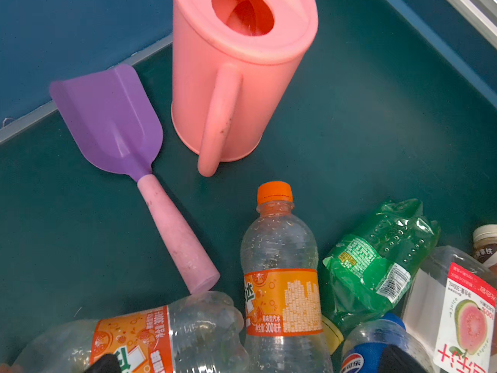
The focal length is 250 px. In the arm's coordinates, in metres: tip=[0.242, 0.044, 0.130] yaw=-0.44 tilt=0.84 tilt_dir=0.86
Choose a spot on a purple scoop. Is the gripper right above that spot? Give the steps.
Purple scoop: at (111, 122)
Going straight down, the gripper lands at: (212, 346)
Error right in the image ≈ -0.087 m
Error up in the image ≈ 0.167 m
Image right, in the arm's axes = (cos(yaw), sin(yaw)) = (cos(-0.44), sin(-0.44)) = (0.905, -0.426)
Image up, in the arm's axes = (-sin(yaw), cos(yaw)) = (0.426, 0.905)
Move = error right × image right + error up × image up = -0.087 × (0.905, -0.426) + 0.167 × (0.426, 0.905) = (-0.008, 0.188) m
New position = tip + move = (0.242, 0.044) + (-0.008, 0.188) = (0.234, 0.232) m
Length of the move = √((-0.008)² + 0.188²) = 0.188 m
Lined up (within 0.02 m)? 0.188 ≥ 0.02, so no
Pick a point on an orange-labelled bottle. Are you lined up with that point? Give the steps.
Orange-labelled bottle: at (280, 248)
Going straight down, the gripper lands at: (212, 346)
Error right in the image ≈ 0.049 m
Error up in the image ≈ 0.058 m
Image right, in the arm's axes = (cos(yaw), sin(yaw)) = (cos(-0.44), sin(-0.44)) = (0.905, -0.426)
Image up, in the arm's axes = (-sin(yaw), cos(yaw)) = (0.426, 0.905)
Move = error right × image right + error up × image up = 0.049 × (0.905, -0.426) + 0.058 × (0.426, 0.905) = (0.069, 0.032) m
New position = tip + move = (0.242, 0.044) + (0.069, 0.032) = (0.311, 0.076) m
Length of the move = √(0.069² + 0.032²) = 0.076 m
Lined up (within 0.02 m)? 0.076 ≥ 0.02, so no
